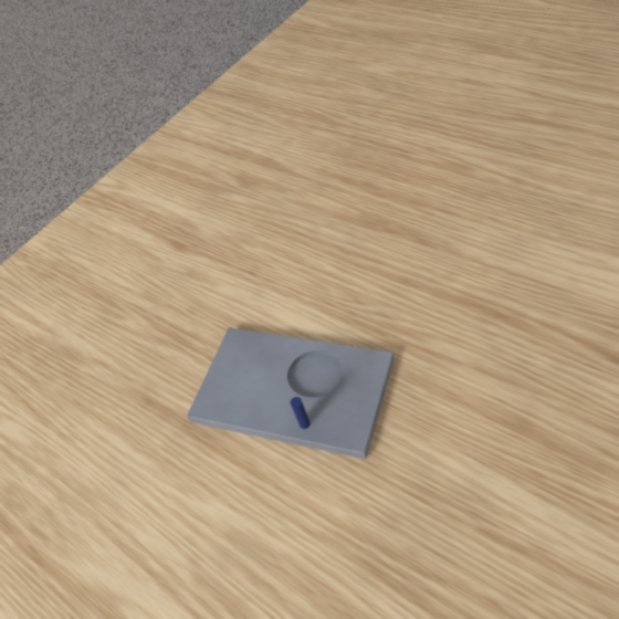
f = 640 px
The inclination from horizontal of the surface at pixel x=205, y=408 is 0 deg.
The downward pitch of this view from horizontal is 50 deg.
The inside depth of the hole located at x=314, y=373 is 0.2 in.
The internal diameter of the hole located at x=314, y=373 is 1.5 in.
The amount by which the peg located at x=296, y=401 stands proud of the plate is 1.1 in.
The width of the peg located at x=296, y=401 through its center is 0.3 in.
